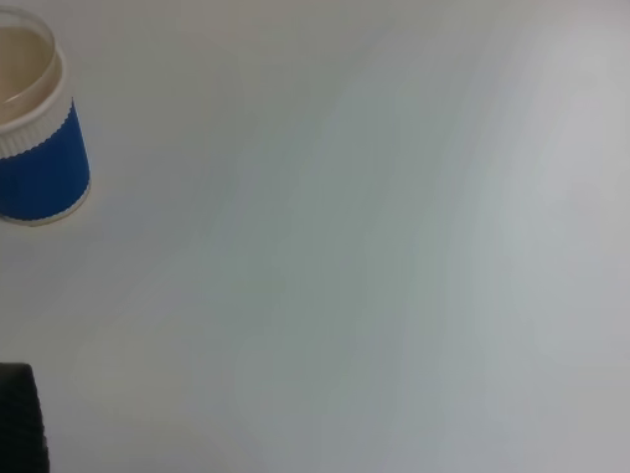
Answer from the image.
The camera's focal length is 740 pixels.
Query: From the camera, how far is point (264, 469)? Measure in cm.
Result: Estimated at 33.4 centimetres.
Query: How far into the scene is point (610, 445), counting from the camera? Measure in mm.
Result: 341 millimetres or so.
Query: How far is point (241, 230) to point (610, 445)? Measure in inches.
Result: Approximately 8.5 inches.
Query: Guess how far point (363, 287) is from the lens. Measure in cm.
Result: I'd estimate 39.4 centimetres.
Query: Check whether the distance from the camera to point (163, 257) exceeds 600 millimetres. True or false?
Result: False.
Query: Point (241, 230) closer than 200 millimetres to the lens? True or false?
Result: False.
